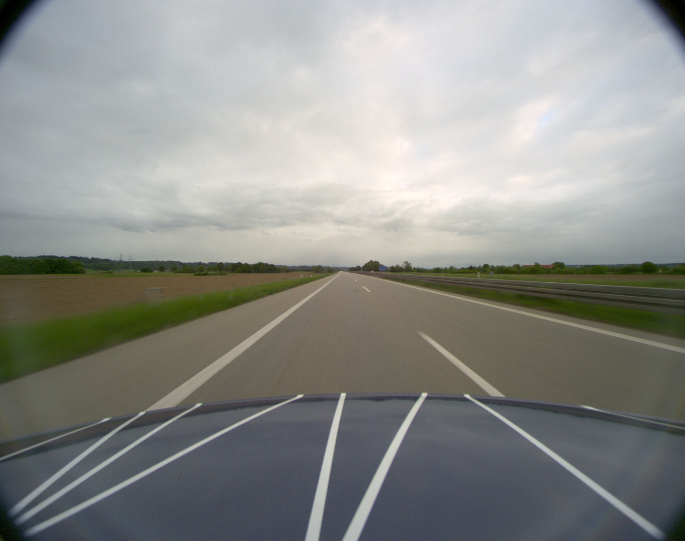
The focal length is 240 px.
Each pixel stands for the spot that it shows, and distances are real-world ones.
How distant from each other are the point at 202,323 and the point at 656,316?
12.2 metres

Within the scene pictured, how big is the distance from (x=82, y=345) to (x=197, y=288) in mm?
38537

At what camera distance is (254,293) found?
15980mm

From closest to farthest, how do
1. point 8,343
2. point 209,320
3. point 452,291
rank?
point 8,343, point 209,320, point 452,291

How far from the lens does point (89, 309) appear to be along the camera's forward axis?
18603mm

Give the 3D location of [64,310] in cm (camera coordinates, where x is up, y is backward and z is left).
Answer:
(-278, -1811, 2103)

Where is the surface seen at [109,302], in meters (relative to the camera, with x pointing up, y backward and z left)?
(-2.71, -22.52, 21.96)

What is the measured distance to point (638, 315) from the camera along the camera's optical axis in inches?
222

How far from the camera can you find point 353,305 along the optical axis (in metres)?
11.4

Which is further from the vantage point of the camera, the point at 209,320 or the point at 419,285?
the point at 419,285

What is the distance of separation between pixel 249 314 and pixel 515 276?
3589 centimetres

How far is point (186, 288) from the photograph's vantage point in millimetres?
38106

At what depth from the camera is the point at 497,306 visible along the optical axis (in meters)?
9.72

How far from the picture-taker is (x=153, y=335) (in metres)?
6.73

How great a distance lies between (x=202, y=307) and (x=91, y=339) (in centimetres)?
399

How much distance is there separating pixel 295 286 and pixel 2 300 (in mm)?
28469

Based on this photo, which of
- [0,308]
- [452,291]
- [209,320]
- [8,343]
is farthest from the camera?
[0,308]

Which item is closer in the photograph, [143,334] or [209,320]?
[143,334]

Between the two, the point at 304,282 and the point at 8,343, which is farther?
the point at 304,282

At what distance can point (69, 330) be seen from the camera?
5954 millimetres

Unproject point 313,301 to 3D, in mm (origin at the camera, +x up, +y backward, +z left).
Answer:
(-1563, -13580, 1715)

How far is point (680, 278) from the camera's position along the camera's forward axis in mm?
17720

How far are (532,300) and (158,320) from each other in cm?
1412
